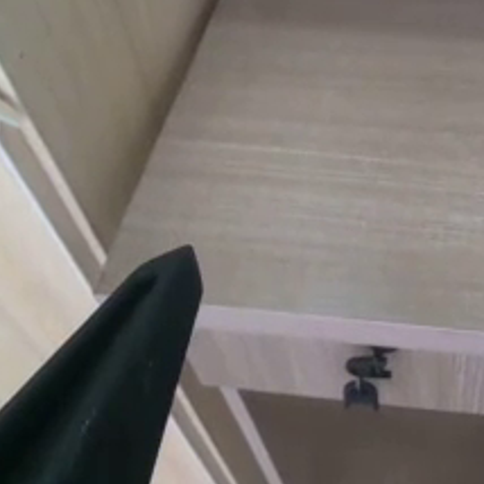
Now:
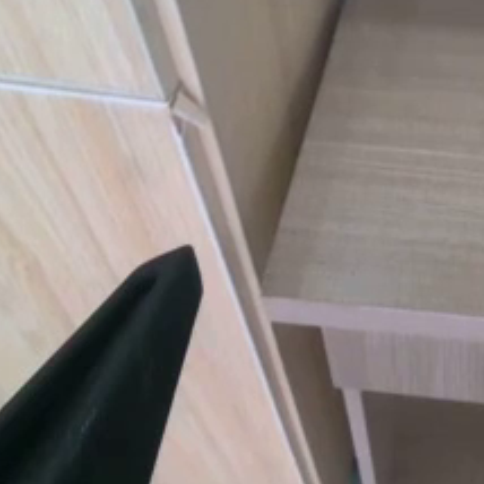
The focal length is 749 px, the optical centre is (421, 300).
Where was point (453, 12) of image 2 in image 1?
[325, 11]
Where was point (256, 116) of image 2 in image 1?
[101, 115]
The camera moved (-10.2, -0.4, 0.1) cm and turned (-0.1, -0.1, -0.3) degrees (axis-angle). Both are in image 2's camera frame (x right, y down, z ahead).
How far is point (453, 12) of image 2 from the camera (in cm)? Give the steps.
Same point in image 1: (325, 11)
Lens distortion: small
With the camera's turn undone = (325, 11) rotated by (0.1, 0.1, 0.3) degrees = (328, 9)
Disparity in x = 328 - 453 = -125 px
Pixels from centre = 328 - 421 = -93 px
Depth = (focal length * move right - pixels from centre * move ahead) / disparity = (749 * (-10.2) - (-93) * 0.1) / (-125) = (-7639.8 - (-9.3)) / (-125) = -7630.5 / (-125) = 61.0 cm
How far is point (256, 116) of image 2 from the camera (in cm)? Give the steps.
Same point in image 1: (101, 115)
Lens distortion: small
With the camera's turn undone = (101, 115) rotated by (0.1, 0.1, 0.3) degrees = (103, 112)
Disparity in x = 103 - 256 = -153 px
Pixels from centre = 103 - 421 = -318 px
Depth = (focal length * move right - pixels from centre * move ahead) / disparity = (749 * (-10.2) - (-318) * 0.1) / (-153) = (-7639.8 - (-31.8)) / (-153) = -7608 / (-153) = 49.7 cm
